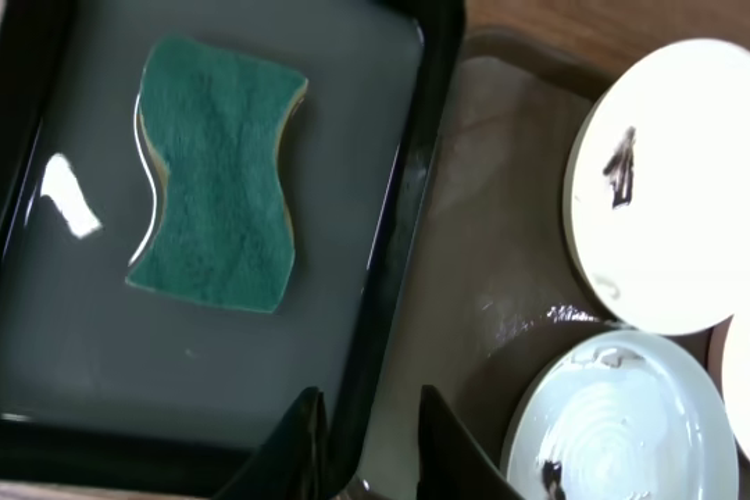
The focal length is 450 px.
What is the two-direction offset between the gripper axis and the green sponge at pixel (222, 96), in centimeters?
left by 6.8 centimeters; up by 4.5 centimeters
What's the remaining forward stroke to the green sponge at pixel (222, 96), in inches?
5.6 inches
